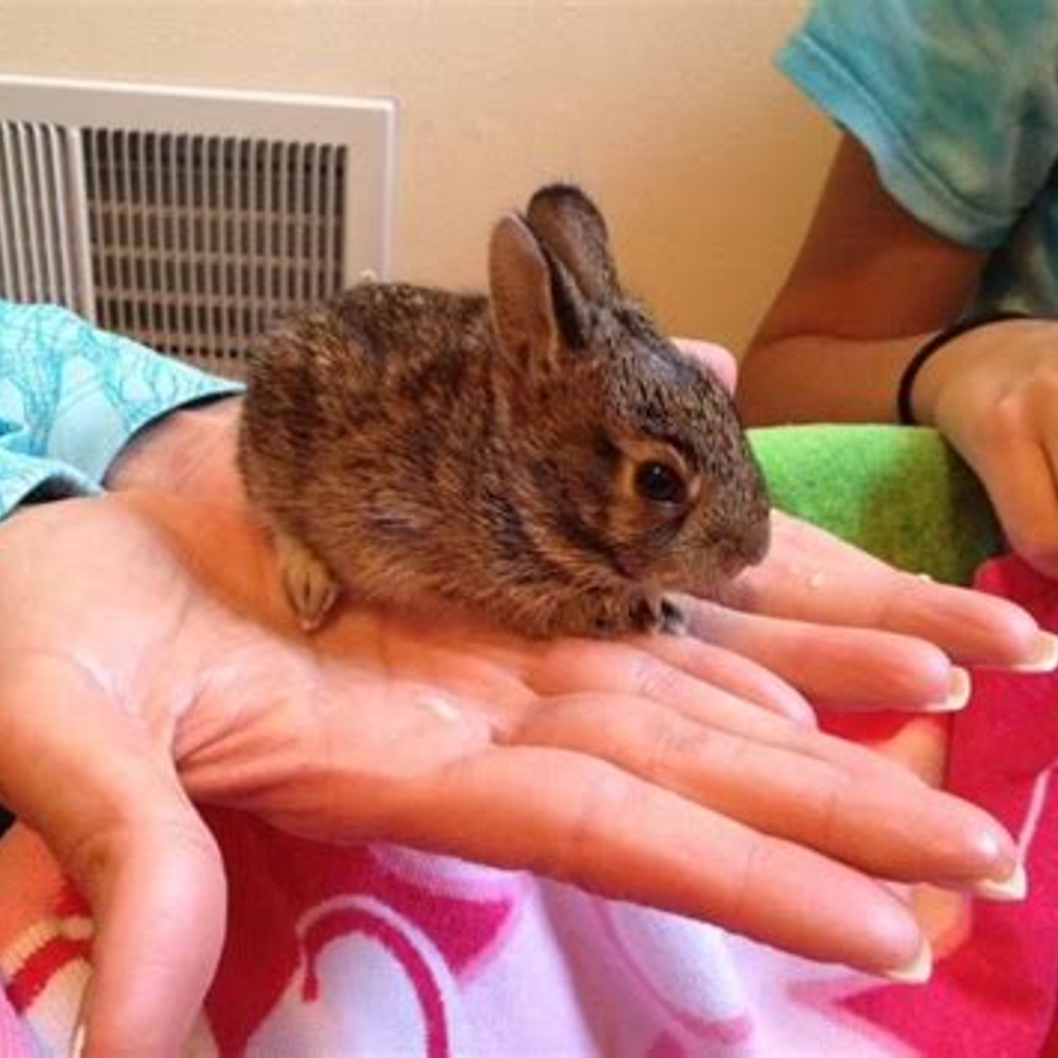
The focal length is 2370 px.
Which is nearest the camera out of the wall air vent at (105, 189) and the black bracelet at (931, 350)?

the black bracelet

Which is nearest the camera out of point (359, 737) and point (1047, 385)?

point (359, 737)

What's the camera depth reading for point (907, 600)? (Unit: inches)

26.6 in

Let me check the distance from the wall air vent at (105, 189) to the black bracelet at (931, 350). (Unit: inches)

17.6 in

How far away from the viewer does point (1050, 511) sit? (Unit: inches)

27.7 in

